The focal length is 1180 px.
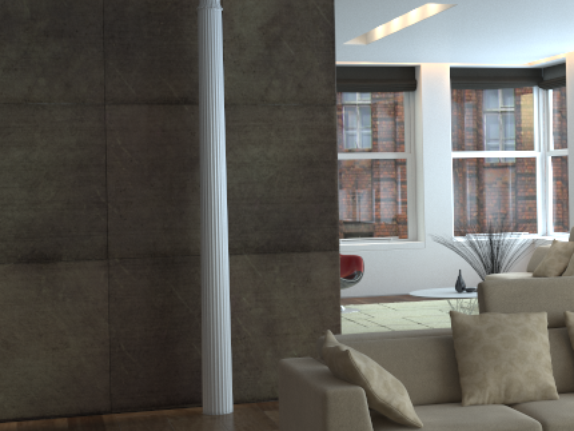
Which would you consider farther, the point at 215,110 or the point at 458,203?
the point at 458,203

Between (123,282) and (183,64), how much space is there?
148 centimetres

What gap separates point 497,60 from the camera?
48.9 feet

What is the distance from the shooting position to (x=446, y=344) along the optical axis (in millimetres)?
5792

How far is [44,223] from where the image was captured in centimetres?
779

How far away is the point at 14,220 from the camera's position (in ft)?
25.4

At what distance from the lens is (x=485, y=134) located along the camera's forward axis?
52.2 feet

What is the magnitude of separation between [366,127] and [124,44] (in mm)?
8003

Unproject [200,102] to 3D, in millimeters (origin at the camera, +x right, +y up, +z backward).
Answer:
(-546, 731, -7716)

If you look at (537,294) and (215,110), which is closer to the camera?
(537,294)

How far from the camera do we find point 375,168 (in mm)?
15585

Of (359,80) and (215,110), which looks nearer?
(215,110)

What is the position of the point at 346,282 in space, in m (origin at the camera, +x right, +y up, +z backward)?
(0.67, -0.74, -13.24)

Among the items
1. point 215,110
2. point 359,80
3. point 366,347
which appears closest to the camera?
point 366,347

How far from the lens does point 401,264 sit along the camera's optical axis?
15337mm

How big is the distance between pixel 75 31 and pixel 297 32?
145 cm

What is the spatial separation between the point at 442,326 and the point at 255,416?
448 cm

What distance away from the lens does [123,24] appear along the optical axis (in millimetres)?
7856

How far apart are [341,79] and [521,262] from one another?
3430mm

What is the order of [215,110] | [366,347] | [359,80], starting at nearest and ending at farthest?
[366,347]
[215,110]
[359,80]

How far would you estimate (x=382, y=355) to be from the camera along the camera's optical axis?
5704mm

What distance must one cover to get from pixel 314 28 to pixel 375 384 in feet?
11.8

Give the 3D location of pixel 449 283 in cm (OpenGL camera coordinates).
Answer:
(213, -90, -1547)
